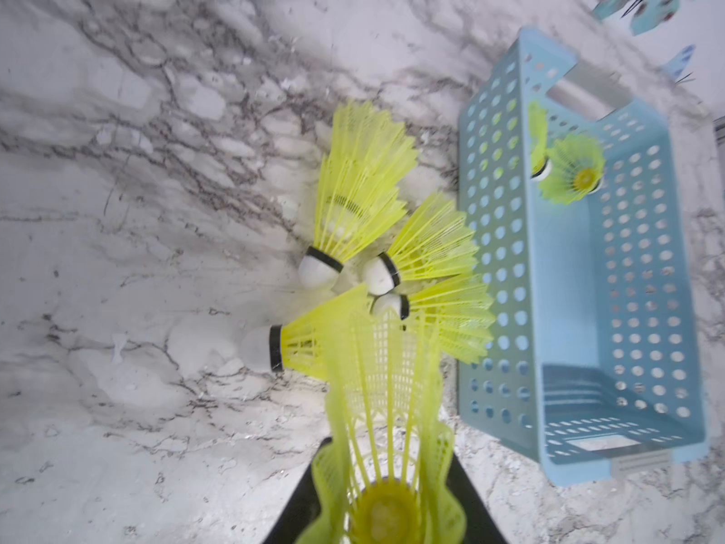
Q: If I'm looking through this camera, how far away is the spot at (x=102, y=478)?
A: around 6.3 inches
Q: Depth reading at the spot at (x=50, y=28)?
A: around 7.3 inches
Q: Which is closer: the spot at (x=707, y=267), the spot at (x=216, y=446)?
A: the spot at (x=216, y=446)
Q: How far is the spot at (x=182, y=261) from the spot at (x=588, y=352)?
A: around 15.0 inches
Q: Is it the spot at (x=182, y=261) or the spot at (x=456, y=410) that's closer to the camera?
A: the spot at (x=182, y=261)
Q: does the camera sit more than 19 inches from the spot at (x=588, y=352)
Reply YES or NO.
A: NO
